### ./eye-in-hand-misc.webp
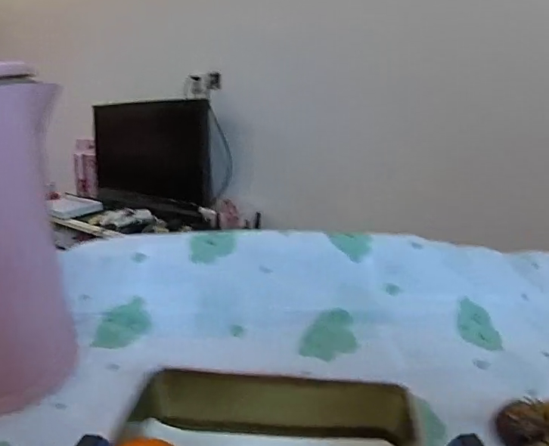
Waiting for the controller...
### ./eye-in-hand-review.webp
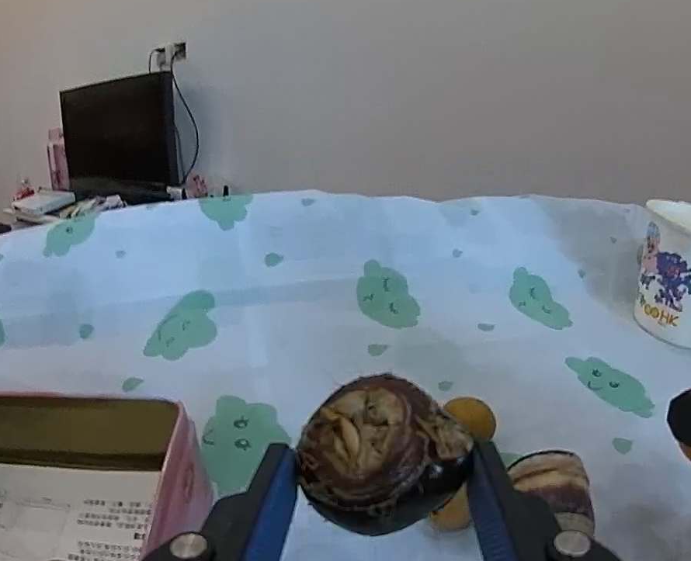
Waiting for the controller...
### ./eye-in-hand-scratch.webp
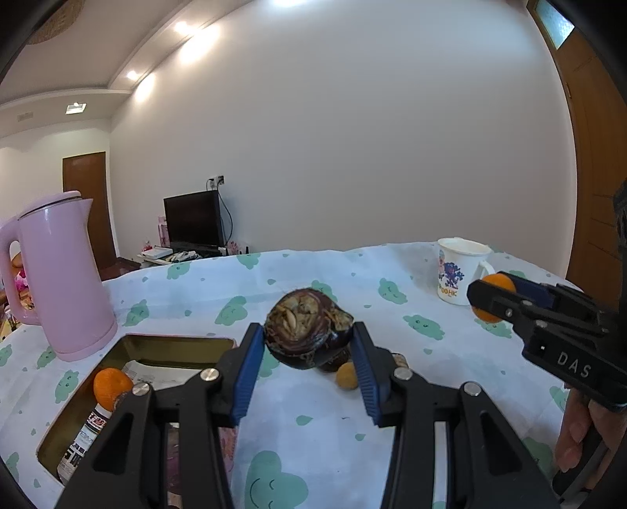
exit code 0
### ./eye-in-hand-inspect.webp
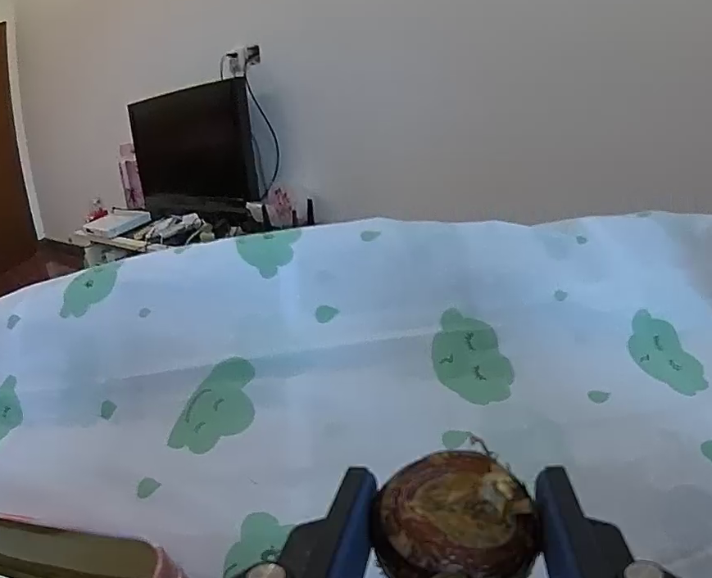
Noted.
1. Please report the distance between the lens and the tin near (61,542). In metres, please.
0.14 meters.
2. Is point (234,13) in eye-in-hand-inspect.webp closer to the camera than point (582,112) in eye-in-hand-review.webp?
No.
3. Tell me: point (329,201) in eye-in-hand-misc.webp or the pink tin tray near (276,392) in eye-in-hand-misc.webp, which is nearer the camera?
The pink tin tray near (276,392) in eye-in-hand-misc.webp.
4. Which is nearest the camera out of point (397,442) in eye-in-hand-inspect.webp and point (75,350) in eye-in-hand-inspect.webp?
Point (397,442) in eye-in-hand-inspect.webp.
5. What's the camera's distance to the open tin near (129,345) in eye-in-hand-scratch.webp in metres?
0.21 meters.
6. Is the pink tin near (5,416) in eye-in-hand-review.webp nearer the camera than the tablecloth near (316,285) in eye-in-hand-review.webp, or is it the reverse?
The pink tin.
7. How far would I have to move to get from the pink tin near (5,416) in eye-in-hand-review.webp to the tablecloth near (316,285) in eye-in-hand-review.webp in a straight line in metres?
0.23 meters.
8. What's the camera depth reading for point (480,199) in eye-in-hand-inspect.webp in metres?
1.33 meters.
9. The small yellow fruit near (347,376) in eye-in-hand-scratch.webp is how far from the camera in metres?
0.20 meters.
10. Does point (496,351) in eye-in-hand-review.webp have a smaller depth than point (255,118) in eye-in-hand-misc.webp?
Yes.
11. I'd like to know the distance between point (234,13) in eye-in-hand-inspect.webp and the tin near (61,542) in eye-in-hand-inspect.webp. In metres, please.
1.86 meters.
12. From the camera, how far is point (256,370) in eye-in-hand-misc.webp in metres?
0.33 meters.
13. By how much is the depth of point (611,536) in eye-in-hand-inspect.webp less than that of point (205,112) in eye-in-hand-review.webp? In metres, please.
1.55 meters.
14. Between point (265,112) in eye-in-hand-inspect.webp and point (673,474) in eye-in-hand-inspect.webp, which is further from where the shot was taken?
Point (265,112) in eye-in-hand-inspect.webp.
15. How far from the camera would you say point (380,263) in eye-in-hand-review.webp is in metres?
0.36 meters.
